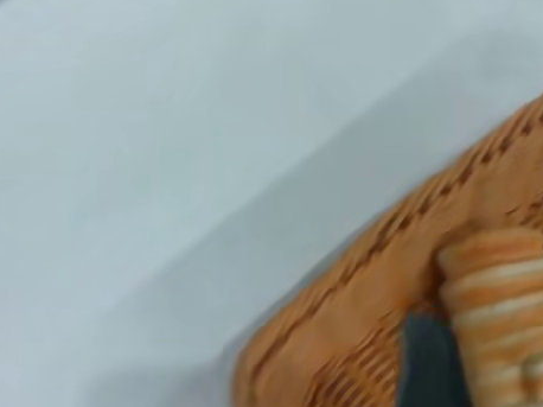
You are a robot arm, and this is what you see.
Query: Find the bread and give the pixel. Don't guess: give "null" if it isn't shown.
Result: column 518, row 360
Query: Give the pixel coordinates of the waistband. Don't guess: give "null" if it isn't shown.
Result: null
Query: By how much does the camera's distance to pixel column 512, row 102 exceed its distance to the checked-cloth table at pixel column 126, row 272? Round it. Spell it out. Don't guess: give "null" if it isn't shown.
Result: null
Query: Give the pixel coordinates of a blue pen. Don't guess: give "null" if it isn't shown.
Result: null
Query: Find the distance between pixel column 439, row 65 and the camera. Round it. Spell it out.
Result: forty-six centimetres
